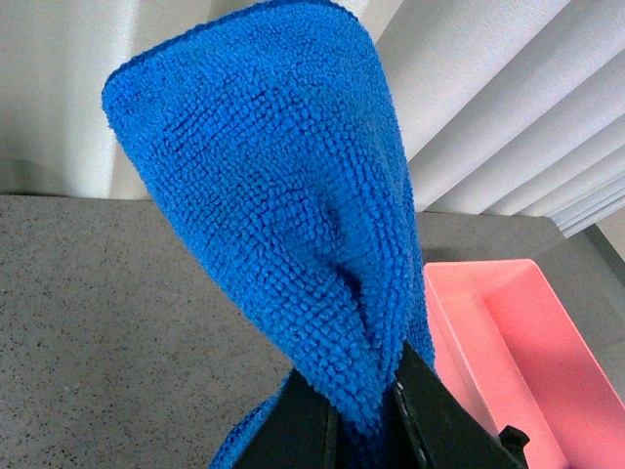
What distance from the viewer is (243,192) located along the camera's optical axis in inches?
3.40

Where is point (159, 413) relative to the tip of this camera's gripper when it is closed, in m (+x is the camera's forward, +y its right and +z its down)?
(0.226, -0.138, 0.125)

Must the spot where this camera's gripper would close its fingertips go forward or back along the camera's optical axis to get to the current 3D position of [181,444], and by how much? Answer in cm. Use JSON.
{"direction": "forward", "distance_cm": 22.1}

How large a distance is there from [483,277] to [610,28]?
12.50 inches

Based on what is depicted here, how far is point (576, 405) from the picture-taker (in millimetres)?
515

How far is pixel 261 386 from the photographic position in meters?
0.38

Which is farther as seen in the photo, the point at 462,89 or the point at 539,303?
the point at 539,303

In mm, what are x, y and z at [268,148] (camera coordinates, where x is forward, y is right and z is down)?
(90, -10, -21)

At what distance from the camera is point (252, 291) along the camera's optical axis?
0.08m

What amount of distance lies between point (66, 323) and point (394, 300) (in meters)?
0.35

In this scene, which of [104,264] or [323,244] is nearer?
[323,244]

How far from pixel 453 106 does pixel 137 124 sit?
0.41 m

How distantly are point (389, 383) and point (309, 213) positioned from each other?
0.123ft

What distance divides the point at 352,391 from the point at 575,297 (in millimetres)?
922

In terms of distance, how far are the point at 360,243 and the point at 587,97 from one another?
0.60 metres

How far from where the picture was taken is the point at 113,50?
0.28m

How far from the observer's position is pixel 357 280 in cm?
8.0

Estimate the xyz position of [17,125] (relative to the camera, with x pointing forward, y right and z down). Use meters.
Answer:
(0.349, -0.267, -0.104)

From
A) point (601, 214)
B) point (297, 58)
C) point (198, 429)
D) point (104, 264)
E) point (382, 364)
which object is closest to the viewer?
point (382, 364)

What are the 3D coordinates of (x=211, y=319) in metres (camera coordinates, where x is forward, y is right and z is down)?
(0.397, -0.103, 0.080)

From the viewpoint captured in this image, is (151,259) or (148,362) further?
(151,259)

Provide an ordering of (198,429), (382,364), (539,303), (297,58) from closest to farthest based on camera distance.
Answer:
(382,364) → (297,58) → (198,429) → (539,303)

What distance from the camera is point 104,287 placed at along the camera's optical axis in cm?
36.3

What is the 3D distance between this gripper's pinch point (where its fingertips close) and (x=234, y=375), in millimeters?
307

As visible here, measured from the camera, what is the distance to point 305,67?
0.324ft

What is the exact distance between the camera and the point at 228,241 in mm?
82

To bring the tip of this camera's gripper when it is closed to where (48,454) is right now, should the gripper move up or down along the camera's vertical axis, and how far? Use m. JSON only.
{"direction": "down", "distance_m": 0.134}
